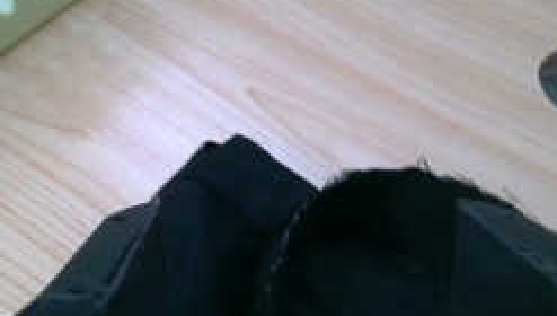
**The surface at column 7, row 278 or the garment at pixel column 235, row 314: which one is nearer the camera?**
Of the surface at column 7, row 278 and the garment at pixel column 235, row 314, the camera is closer to the garment at pixel column 235, row 314.

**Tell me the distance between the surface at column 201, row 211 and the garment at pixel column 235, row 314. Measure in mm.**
The Euclidean distance from the surface at column 201, row 211 to the garment at pixel column 235, row 314 measures 34 mm.

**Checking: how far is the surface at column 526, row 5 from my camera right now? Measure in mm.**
The distance from the camera to the surface at column 526, row 5 is 261 mm.

